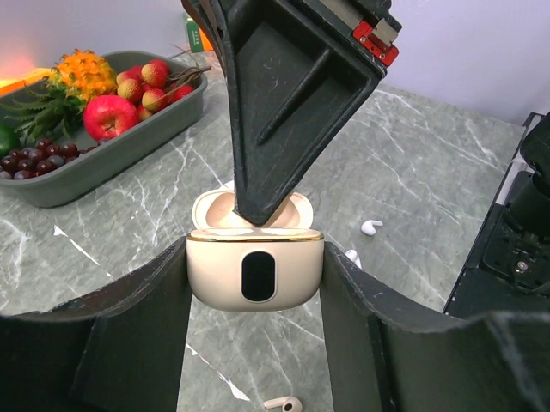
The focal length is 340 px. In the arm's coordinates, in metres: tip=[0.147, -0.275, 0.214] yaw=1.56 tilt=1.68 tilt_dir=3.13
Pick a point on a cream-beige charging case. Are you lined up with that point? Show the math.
Cream-beige charging case: pixel (245, 268)
Spot straight below the gripper: (266, 394)
Offset right in the image ≈ -0.004 m
Offset up in the image ≈ -0.024 m, after correcting for the viewing angle (in raw pixels, the point is above the landing spot)
Image right, in the arm's axes = (cos(yaw), sin(yaw)) = (cos(1.56), sin(1.56)) = (0.011, 1.000)
Image up, in the arm's axes = (-sin(yaw), cos(yaw)) = (-1.000, 0.011)
Move = offset right · image right + offset up · image up = -0.004 · (0.011, 1.000) + (-0.024) · (-1.000, 0.011) = (0.024, -0.004) m
New position = tip + move = (0.147, -0.275) + (0.024, -0.004) = (0.171, -0.279) m
Length of the move = √(0.024² + (-0.004)²) = 0.024 m
Lined up (within 0.02 m)? 0.024 ≥ 0.02, so no
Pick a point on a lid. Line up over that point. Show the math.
Lid: pixel (215, 205)
Spot straight below the gripper: (266, 394)
Offset right in the image ≈ -0.019 m
Offset up in the image ≈ 0.010 m
Image right, in the arm's axes = (cos(yaw), sin(yaw)) = (cos(1.56), sin(1.56)) = (0.011, 1.000)
Image up, in the arm's axes = (-sin(yaw), cos(yaw)) = (-1.000, 0.011)
Move = offset right · image right + offset up · image up = -0.019 · (0.011, 1.000) + 0.010 · (-1.000, 0.011) = (-0.010, -0.019) m
New position = tip + move = (0.147, -0.275) + (-0.010, -0.019) = (0.137, -0.294) m
Length of the move = √((-0.010)² + (-0.019)²) = 0.021 m
Lined up before moving (within 0.02 m)? 0.021 ≥ 0.02, so no
